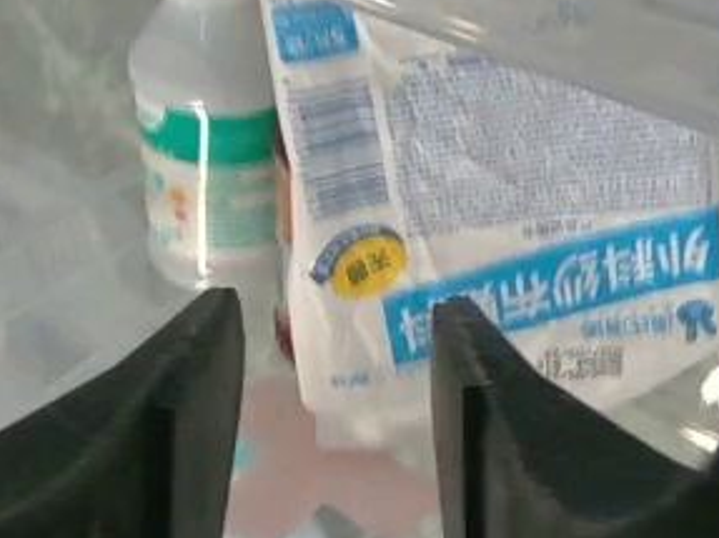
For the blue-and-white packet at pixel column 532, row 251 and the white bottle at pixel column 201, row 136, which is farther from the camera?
the white bottle
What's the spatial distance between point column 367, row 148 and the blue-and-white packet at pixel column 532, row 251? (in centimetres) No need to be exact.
around 4 centimetres
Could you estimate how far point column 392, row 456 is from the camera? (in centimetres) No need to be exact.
around 23 centimetres
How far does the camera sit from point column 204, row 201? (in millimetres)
around 251 millimetres
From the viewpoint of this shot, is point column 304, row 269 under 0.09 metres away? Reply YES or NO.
NO
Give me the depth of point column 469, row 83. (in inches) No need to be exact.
around 7 inches
